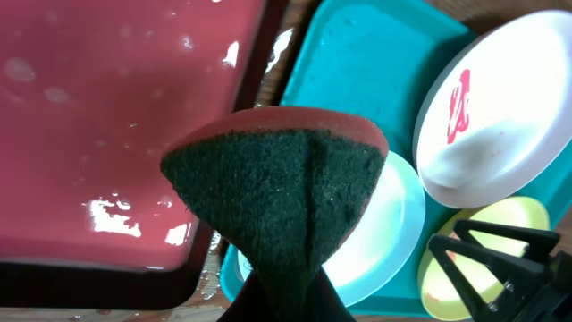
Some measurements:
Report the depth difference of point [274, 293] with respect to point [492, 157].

Roughly -9.4 inches.

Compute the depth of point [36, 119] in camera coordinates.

Depth: 7.3 inches.

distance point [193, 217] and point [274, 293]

Roughly 7.6 inches in a straight line.

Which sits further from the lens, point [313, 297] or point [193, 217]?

point [193, 217]

